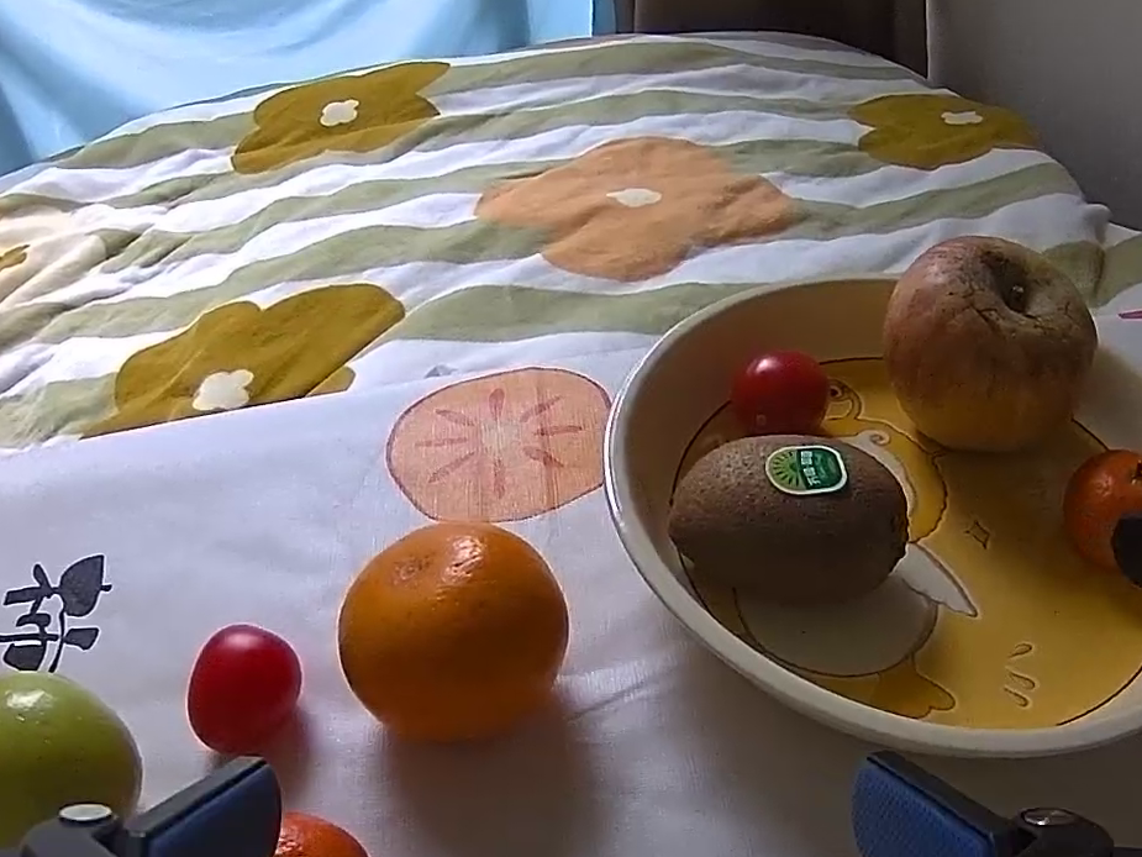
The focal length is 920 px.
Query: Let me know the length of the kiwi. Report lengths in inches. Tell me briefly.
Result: Maybe 2.5 in.
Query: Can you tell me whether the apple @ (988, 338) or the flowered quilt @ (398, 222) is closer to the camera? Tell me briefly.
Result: The apple, by the look of it.
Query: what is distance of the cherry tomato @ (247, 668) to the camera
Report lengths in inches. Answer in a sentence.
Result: The cherry tomato @ (247, 668) sits about 9.2 in away.
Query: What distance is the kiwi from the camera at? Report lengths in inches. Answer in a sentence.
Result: I'd estimate 9.0 in.
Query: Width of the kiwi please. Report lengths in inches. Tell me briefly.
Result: Best guess: 1.7 in.
